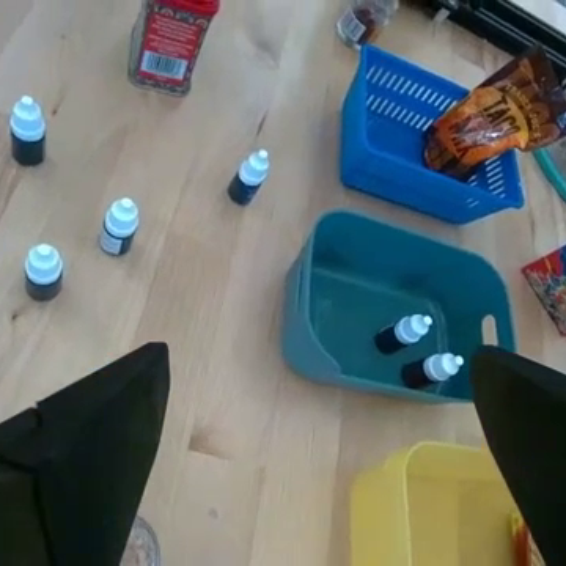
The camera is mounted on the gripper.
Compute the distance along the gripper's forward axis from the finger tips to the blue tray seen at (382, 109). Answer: 39.1 cm
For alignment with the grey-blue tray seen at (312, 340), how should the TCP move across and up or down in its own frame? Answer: right by 0.8 cm, then down by 7.5 cm
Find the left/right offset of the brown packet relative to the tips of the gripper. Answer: right by 16.6 cm
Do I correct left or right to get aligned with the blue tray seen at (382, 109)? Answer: right
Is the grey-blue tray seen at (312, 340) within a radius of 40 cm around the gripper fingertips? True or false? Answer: true
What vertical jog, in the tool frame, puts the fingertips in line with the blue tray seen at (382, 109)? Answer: up by 3.8 cm
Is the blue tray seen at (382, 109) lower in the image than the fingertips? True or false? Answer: false
